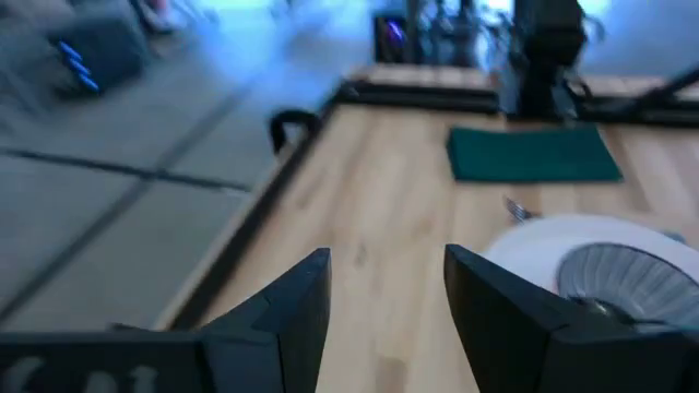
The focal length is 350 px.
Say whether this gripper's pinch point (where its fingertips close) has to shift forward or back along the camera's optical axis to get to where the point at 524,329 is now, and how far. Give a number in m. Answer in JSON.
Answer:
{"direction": "back", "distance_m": 0.045}

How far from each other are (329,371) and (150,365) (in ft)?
1.09

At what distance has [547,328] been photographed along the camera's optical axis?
0.193ft

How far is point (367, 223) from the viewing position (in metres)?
0.47

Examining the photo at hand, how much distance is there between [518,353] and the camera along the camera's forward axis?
0.219 ft

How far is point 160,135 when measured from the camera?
7.315 ft

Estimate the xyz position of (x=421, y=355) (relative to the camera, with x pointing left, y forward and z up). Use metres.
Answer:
(-0.066, 0.340, -0.149)

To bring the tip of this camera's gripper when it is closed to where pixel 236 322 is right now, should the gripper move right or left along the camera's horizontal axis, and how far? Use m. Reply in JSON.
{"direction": "left", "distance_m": 0.030}

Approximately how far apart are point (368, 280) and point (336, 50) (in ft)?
9.84

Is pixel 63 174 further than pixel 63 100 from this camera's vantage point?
No

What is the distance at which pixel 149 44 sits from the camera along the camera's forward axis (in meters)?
3.23

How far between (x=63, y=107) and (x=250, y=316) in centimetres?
339.8

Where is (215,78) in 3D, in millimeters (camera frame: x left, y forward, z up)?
(1105, 2832, 987)

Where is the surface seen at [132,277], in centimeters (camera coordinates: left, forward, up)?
(89.0, 141.7, -31.2)

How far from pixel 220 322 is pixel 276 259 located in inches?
15.13

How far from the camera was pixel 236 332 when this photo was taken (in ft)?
0.19

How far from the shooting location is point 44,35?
2.40 meters

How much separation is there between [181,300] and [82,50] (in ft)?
9.50

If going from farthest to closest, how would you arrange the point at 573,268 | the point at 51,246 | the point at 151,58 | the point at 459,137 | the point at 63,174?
the point at 151,58 > the point at 63,174 > the point at 51,246 > the point at 459,137 > the point at 573,268

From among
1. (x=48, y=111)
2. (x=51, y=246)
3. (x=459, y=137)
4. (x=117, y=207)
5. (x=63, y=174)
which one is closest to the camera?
(x=459, y=137)

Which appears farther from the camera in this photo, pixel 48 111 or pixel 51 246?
pixel 48 111

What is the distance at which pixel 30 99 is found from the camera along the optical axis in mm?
2411

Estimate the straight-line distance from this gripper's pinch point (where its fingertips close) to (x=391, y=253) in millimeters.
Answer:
329

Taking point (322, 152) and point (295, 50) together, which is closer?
point (322, 152)

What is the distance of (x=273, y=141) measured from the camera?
2.145 feet

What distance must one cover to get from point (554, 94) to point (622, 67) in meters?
2.63

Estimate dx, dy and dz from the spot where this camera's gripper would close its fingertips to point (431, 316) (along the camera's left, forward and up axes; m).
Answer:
(-0.072, 0.259, -0.101)
